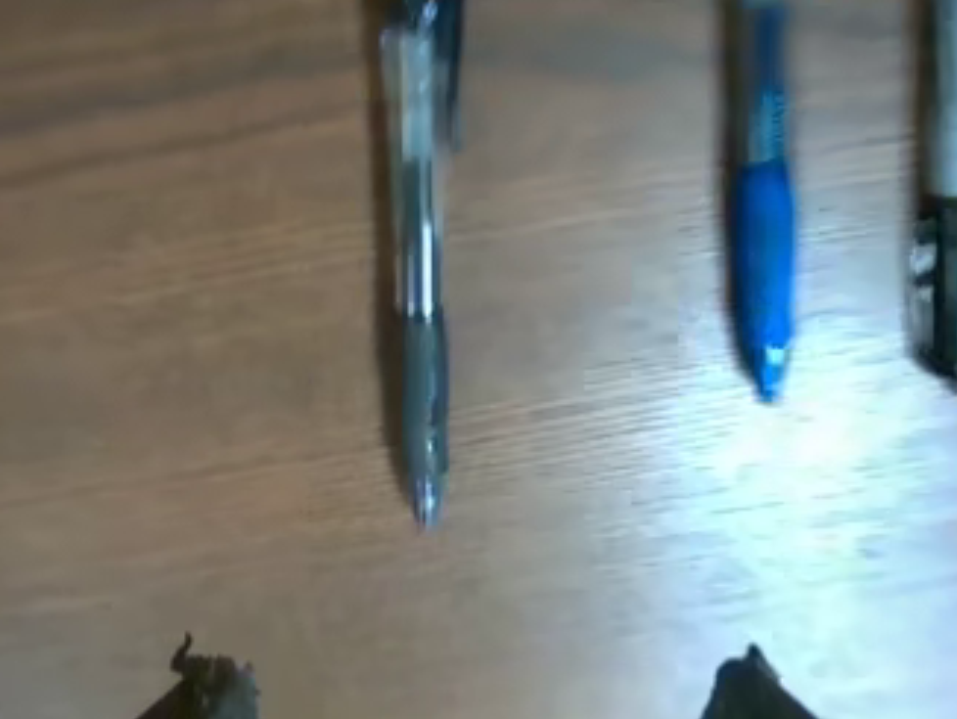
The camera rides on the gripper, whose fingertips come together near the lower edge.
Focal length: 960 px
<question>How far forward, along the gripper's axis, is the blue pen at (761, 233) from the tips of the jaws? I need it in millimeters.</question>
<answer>Something like 120 millimeters.</answer>
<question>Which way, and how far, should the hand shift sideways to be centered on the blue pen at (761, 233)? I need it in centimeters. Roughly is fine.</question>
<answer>About 6 centimeters right.</answer>
